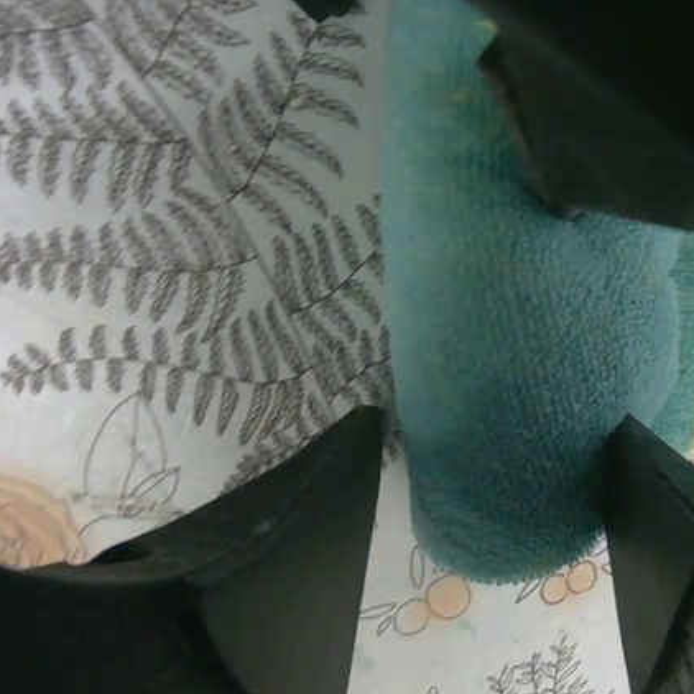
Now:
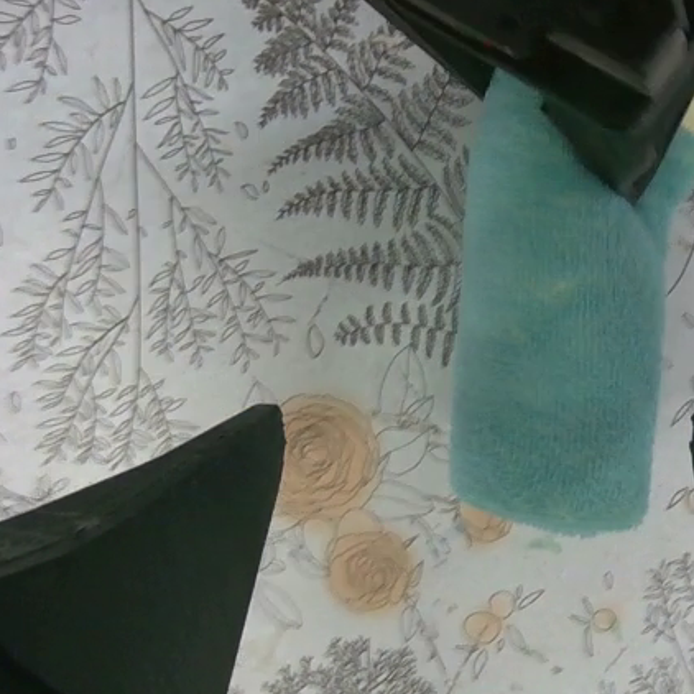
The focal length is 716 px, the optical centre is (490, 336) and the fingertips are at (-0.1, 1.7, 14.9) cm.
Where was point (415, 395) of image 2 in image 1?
[148, 468]
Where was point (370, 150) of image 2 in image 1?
[65, 69]
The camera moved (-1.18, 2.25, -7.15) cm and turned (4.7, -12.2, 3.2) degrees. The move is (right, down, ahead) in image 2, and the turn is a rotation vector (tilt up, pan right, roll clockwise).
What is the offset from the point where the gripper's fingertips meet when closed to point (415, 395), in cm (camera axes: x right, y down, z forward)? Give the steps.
In image 1: (148, 468)
Lens distortion: small
Without the rotation = (148, 468) rotated by (-4.7, 12.2, -3.2) degrees = (325, 532)
Disparity in y = 532 - 395 = 137 px
Pixels from centre = 532 - 336 = 196 px
Depth = (focal length * move down - pixels from centre * move ahead) / disparity = (716 * 2.25 - 196 * (-7.15)) / 137 = (1611 - (-1401.4)) / 137 = 3012.4 / 137 = 22.0 cm
Right of the camera = (x - centre x) * depth / focal length = (415 - 490) * 22.0 / 716 = -2.3 cm
Down from the camera = (y - centre y) * depth / focal length = (395 - 336) * 22.0 / 716 = 1.8 cm
Offset = (right, down, depth) - fingertips = (-2.3, 1.8, 22.0) - (-0.1, 1.7, 14.9) = (-2.2, 0.1, 7.1) cm
Between the fingers? no
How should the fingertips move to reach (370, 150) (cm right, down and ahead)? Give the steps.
In image 1: (65, 69)
Lens distortion: small
Without the rotation = (65, 69) rotated by (-4.7, 12.2, -3.2) degrees = (247, 173)
Disparity in x = 247 - 370 = -123 px
Pixels from centre = 247 - 490 = -243 px
Depth = (focal length * move right - pixels from centre * move ahead) / disparity = (716 * (-1.18) - (-243) * (-7.15)) / (-123) = (-844.88 - 1737.45) / (-123) = -2582.33 / (-123) = 21.0 cm
Right of the camera = (x - centre x) * depth / focal length = (370 - 490) * 21.0 / 716 = -3.5 cm
Down from the camera = (y - centre y) * depth / focal length = (150 - 336) * 21.0 / 716 = -5.5 cm
Offset = (right, down, depth) - fingertips = (-3.5, -5.5, 21.0) - (-0.1, 1.7, 14.9) = (-3.4, -7.2, 6.1) cm
Between the fingers? no
